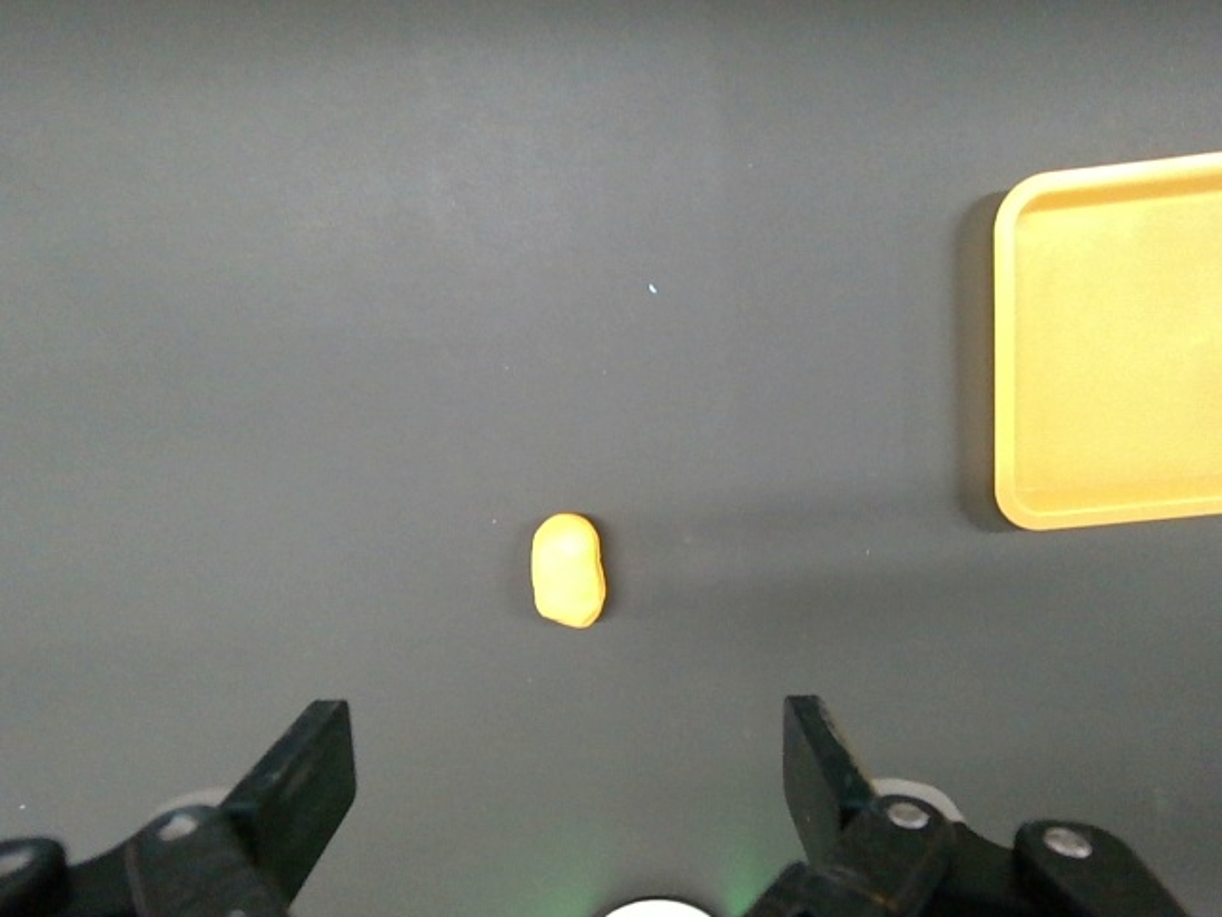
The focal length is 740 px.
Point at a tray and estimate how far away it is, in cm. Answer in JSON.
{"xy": [1110, 249], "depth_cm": 54.9}
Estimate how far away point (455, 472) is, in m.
0.607
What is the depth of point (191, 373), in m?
0.596
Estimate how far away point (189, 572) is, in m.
0.632
